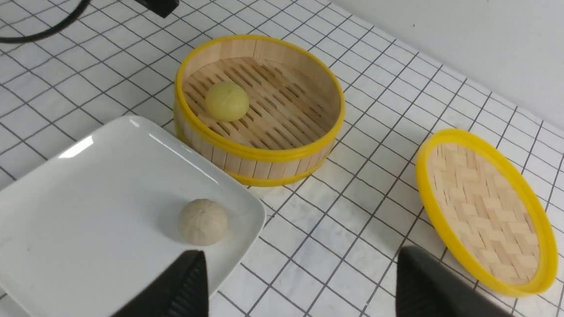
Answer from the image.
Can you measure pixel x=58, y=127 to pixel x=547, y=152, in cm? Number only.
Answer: 70.9
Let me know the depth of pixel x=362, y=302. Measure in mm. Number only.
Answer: 485
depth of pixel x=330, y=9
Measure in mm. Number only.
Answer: 852
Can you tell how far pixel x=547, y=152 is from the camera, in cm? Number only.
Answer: 70.5
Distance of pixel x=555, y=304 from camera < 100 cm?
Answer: Yes
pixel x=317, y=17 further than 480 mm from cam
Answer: Yes
